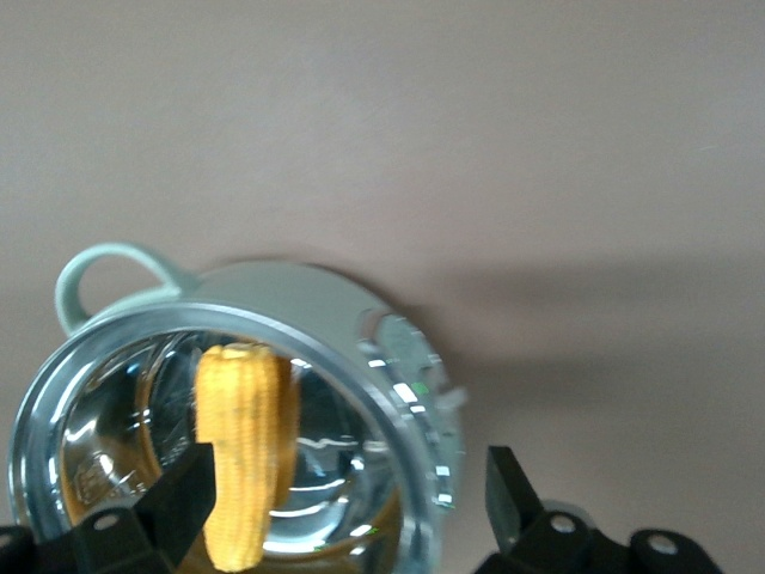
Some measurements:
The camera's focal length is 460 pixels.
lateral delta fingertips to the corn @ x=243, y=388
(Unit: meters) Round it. About 0.07 meters left, I think.
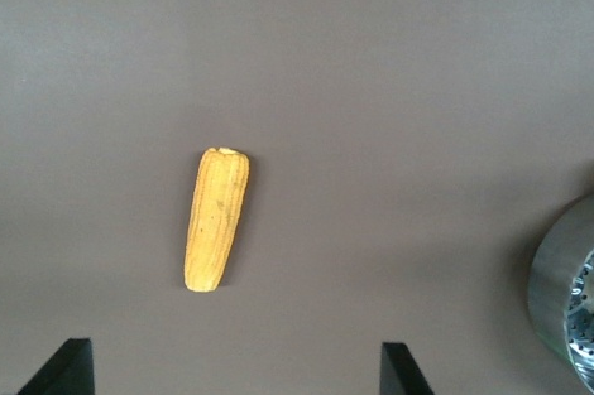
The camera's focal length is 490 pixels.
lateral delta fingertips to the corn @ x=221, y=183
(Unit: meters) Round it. About 0.04 meters left, I think.
